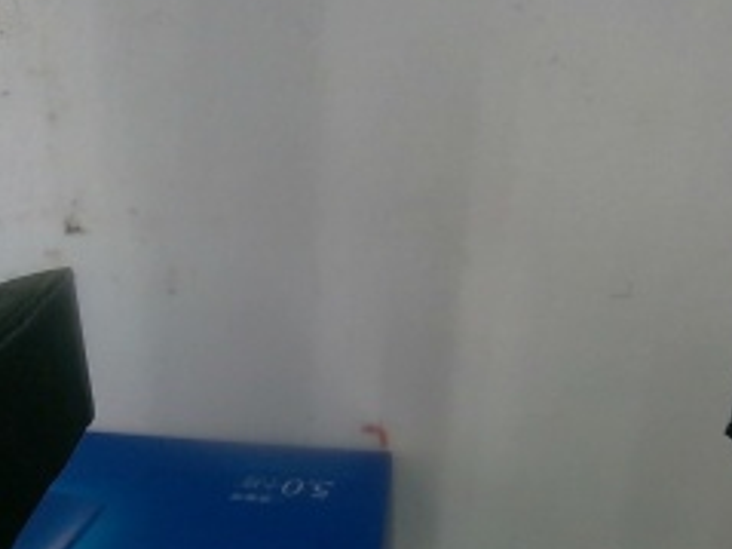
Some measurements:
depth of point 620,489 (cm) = 25.3
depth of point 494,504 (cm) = 25.9
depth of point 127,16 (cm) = 21.7
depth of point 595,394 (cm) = 24.3
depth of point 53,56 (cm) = 22.3
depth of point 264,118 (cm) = 22.3
